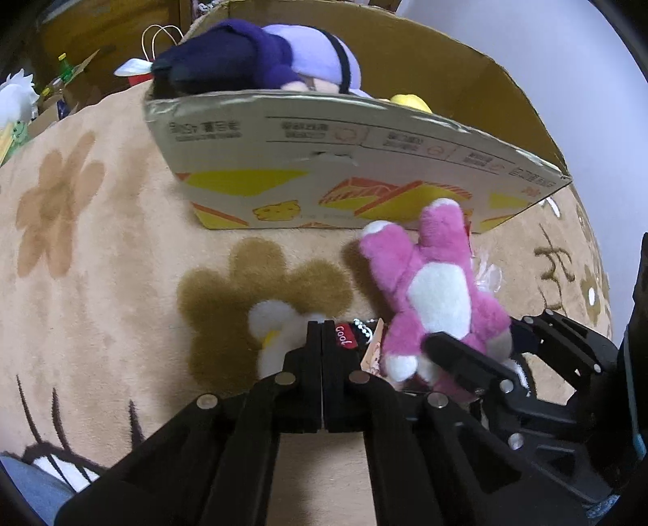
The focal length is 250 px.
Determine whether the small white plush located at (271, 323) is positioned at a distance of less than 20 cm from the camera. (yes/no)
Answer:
Yes
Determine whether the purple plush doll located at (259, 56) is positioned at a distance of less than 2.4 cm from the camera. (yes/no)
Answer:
No
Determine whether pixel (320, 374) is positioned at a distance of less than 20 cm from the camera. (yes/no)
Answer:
Yes
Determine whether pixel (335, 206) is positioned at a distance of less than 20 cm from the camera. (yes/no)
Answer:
Yes
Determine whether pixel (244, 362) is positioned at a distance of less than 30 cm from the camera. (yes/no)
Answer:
Yes
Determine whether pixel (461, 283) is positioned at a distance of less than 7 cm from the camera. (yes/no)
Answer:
No
